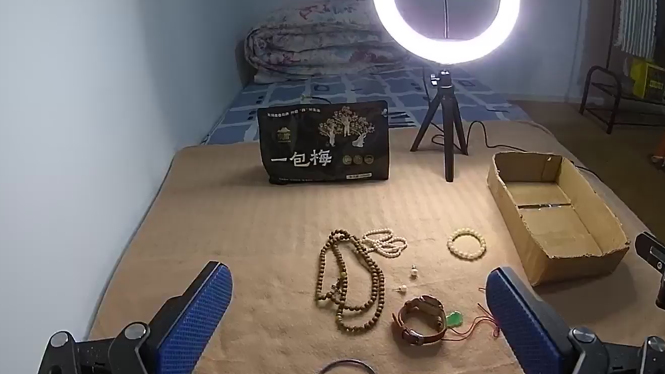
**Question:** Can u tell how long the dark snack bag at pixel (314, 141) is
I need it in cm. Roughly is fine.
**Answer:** around 24 centimeters

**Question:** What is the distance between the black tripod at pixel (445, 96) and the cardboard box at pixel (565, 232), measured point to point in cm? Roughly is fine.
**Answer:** around 33 centimeters

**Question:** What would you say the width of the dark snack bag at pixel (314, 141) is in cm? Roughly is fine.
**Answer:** around 14 centimeters

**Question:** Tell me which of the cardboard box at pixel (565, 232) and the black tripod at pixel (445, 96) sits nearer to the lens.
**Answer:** the cardboard box

